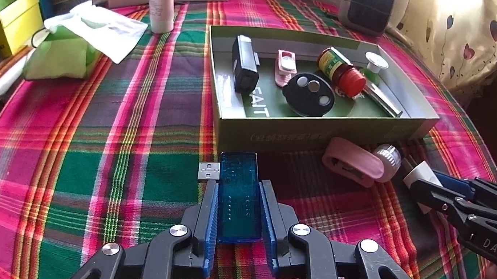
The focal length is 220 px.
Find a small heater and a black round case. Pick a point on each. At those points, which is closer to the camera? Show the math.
Small heater: pixel (368, 3), depth ≈ 33.9 cm
Black round case: pixel (308, 94), depth ≈ 18.7 cm
Comparison: 18.7 < 33.9
Closer to the camera: black round case
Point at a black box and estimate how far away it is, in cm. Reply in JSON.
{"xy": [245, 62], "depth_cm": 19.2}
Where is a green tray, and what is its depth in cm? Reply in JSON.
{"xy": [310, 132], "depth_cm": 15.1}
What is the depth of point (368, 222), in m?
0.132
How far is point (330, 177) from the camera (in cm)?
15.6
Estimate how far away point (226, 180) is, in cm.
12.0
